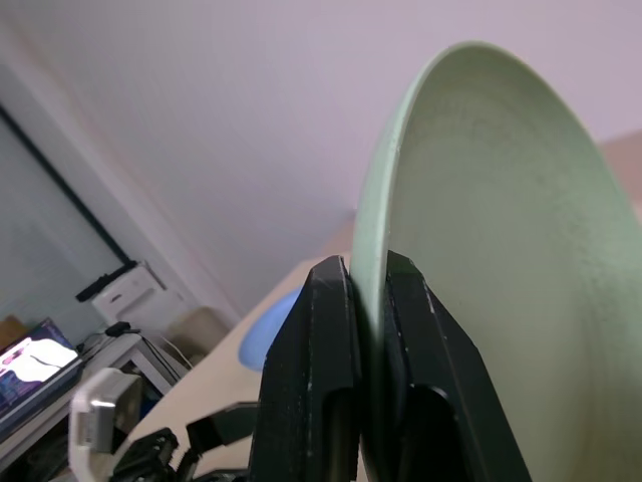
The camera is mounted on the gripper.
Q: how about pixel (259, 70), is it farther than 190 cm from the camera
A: no
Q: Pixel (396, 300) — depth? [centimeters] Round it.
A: roughly 7 cm
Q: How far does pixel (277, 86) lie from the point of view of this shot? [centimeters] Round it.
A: roughly 84 cm
